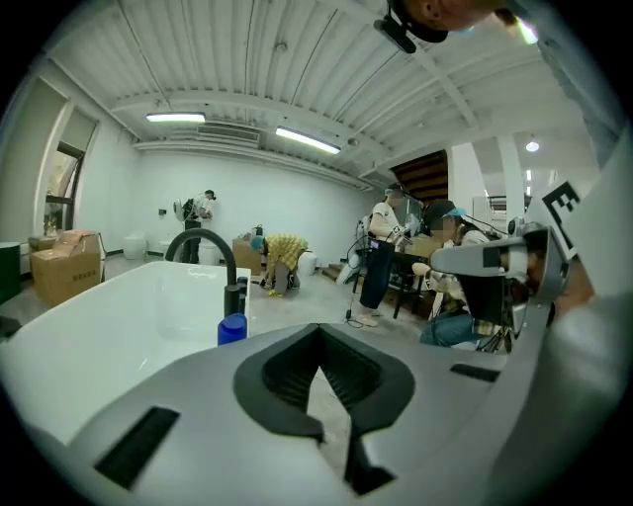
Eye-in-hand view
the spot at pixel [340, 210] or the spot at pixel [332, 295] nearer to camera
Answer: The spot at pixel [332, 295].
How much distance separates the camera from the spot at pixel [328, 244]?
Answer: About 13.1 feet.
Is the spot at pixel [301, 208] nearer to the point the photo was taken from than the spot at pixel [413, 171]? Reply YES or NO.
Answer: NO.
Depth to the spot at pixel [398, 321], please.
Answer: About 5.4 feet.
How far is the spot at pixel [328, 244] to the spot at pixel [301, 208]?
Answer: About 4.0 feet.
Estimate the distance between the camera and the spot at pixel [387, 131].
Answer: About 6.5 feet.
